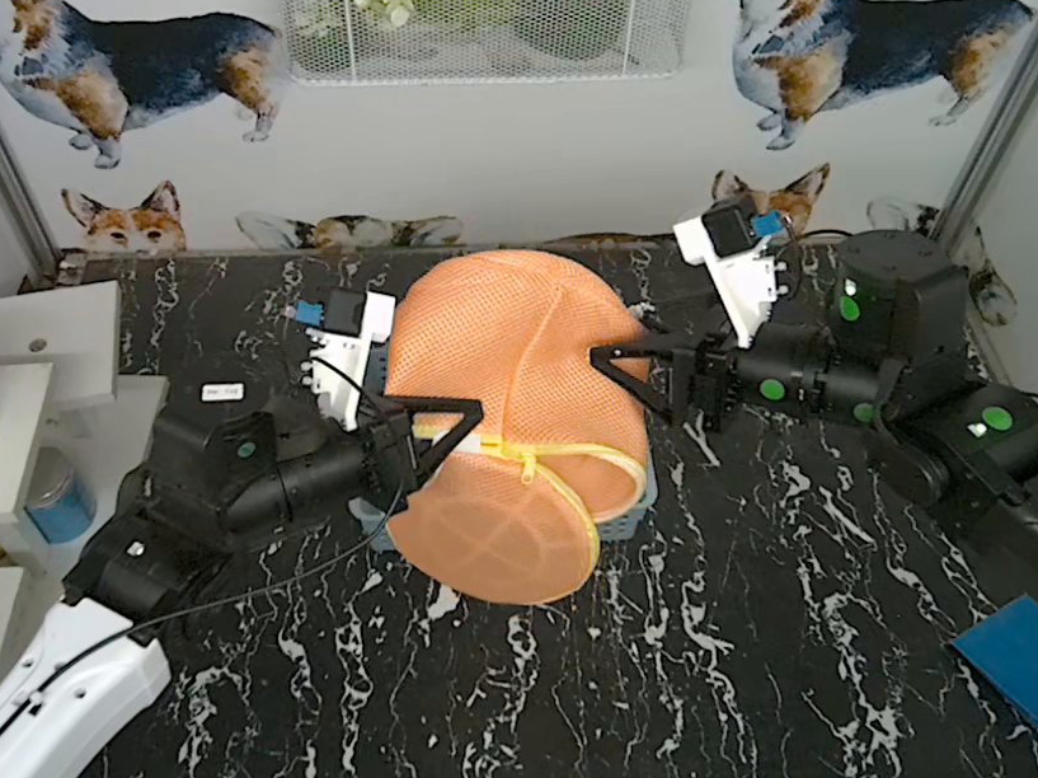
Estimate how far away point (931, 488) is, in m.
0.52
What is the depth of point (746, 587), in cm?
94.1
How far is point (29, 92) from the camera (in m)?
1.08
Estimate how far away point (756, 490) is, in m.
1.01
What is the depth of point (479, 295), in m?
0.64
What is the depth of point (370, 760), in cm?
84.2
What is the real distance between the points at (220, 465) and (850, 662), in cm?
65.6
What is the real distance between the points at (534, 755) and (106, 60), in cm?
84.6
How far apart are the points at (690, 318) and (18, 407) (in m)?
0.76
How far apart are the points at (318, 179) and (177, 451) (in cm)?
74.4
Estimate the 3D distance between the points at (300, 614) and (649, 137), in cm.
67.8
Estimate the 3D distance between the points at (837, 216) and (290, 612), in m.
0.86
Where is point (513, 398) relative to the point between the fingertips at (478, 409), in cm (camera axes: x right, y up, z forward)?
2.5, 0.8, 0.1
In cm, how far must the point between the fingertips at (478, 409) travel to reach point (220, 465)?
20.6
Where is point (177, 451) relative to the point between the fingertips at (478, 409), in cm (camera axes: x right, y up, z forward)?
-16.7, -1.0, -15.8
